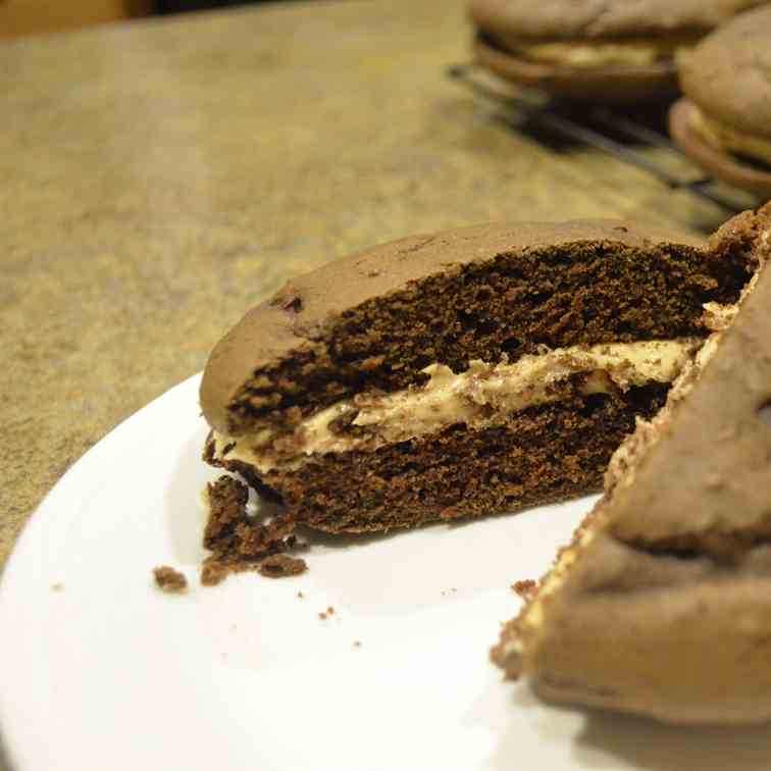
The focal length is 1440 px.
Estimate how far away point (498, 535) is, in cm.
21.3
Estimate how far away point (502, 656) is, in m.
0.184
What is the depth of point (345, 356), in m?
0.207
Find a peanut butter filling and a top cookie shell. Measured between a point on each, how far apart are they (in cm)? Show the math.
Peanut butter filling: at (463, 399), depth ≈ 21.5 cm
Top cookie shell: at (371, 281), depth ≈ 20.7 cm
Difference across the image ≈ 2.2 cm
Depth difference = 21.5 − 20.7 = 0.8 cm
Distance = √(difference across the image² + depth difference²) = √(2.2² + 0.8²) = 2.3 cm
